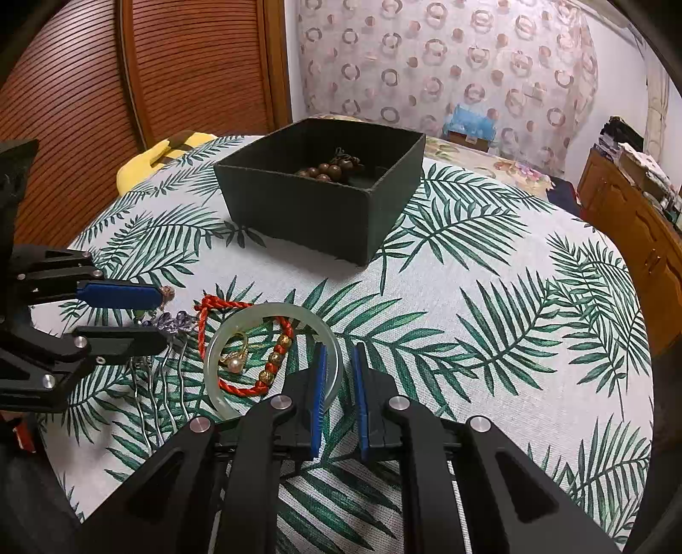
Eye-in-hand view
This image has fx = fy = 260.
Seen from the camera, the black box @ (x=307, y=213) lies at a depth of 6.2 inches.
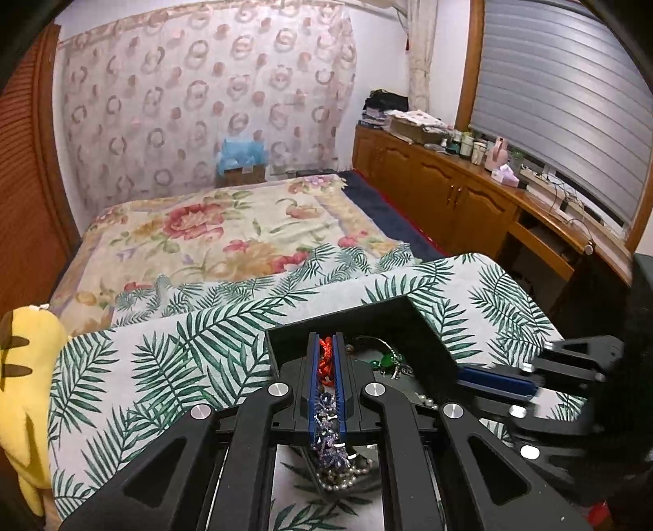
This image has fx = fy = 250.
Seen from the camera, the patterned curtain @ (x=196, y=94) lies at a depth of 48.3 inches.
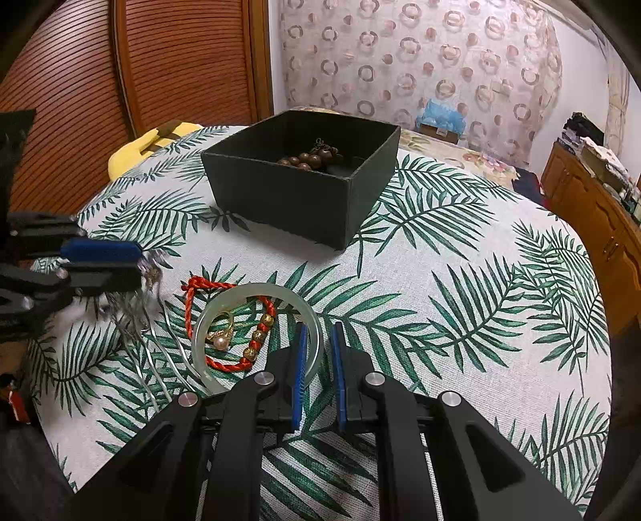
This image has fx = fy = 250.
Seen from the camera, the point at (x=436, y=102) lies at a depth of 56.4 inches.
